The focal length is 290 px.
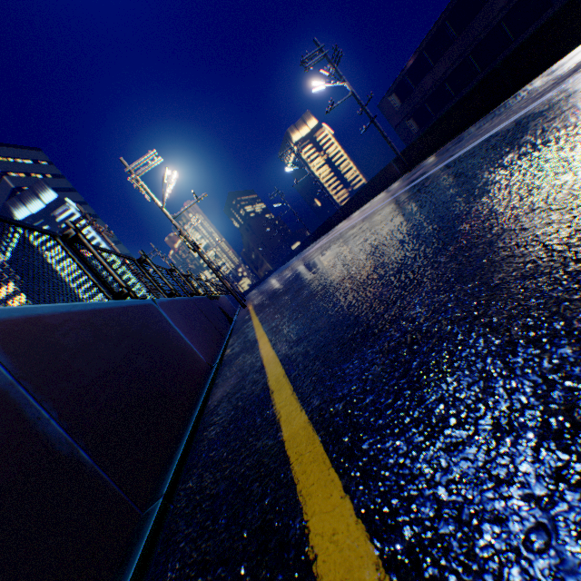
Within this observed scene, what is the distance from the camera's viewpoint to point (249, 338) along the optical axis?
4605 mm

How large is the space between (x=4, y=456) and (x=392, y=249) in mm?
2963

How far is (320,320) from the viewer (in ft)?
8.18

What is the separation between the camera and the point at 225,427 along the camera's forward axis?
1865 mm

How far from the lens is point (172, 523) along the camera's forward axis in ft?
4.22

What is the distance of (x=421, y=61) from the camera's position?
81.5 ft

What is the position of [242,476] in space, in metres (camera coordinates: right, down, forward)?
(-0.20, 0.78, 1.21)

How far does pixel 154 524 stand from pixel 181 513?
0.35ft

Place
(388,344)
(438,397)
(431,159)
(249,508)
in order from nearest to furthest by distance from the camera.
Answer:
(438,397)
(249,508)
(388,344)
(431,159)

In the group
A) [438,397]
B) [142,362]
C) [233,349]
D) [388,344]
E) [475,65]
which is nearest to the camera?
[438,397]

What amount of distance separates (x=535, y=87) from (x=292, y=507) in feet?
35.7

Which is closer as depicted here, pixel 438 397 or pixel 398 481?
pixel 398 481

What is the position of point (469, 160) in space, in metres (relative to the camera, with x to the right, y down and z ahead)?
(2.77, -2.01, 4.49)

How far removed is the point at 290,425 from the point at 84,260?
3716mm

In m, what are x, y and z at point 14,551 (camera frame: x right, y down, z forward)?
(-0.86, 0.81, 0.90)

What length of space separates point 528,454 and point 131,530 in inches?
61.7

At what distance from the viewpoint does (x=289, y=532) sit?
797 mm

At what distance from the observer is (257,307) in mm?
9414

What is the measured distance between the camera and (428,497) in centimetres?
62

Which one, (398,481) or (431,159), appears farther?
(431,159)

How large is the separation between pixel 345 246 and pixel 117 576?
238 inches

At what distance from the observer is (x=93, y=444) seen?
1.45m

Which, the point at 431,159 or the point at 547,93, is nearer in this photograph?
the point at 547,93
